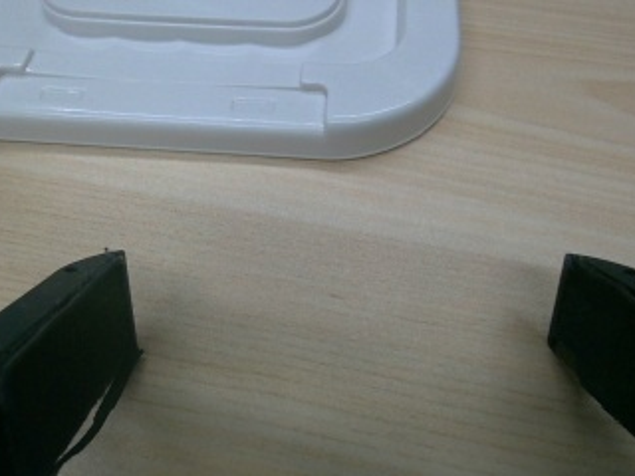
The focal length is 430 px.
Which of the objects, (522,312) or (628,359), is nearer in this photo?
(628,359)

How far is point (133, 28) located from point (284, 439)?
0.12m

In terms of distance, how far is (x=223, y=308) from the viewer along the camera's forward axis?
101mm

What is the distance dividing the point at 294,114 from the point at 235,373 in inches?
2.64

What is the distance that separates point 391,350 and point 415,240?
0.03 meters

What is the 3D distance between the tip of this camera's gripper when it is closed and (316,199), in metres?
0.02

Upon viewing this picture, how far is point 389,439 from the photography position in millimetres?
89

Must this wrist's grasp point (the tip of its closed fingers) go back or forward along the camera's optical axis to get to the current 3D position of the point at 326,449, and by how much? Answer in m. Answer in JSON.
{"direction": "back", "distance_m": 0.025}

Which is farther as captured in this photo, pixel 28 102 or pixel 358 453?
pixel 28 102

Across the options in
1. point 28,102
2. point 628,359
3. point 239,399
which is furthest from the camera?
point 28,102

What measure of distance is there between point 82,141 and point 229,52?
0.165 ft

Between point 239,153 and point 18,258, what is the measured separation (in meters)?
0.06

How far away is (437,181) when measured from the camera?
11.9 centimetres

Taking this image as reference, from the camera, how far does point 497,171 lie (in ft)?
0.40

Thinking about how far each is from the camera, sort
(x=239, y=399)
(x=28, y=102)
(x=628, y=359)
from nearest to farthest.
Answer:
(x=628, y=359)
(x=239, y=399)
(x=28, y=102)

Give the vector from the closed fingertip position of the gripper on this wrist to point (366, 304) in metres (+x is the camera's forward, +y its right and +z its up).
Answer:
(-0.010, 0.006, -0.009)

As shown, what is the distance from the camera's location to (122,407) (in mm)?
90

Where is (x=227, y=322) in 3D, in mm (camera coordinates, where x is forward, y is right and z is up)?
(99, -21, -20)

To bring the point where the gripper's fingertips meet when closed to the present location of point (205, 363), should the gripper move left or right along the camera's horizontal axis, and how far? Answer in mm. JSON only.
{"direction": "left", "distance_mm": 30}

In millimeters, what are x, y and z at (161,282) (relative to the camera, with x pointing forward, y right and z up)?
(103, -38, -11)

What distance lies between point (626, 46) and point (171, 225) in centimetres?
15.6

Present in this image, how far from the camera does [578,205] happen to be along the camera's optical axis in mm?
117

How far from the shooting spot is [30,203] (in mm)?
112

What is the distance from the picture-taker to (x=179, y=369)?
0.309ft

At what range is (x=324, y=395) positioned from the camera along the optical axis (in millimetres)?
93

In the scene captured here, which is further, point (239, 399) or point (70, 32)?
point (70, 32)

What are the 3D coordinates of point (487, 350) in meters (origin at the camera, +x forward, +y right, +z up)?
(0.098, 0.038, -0.025)
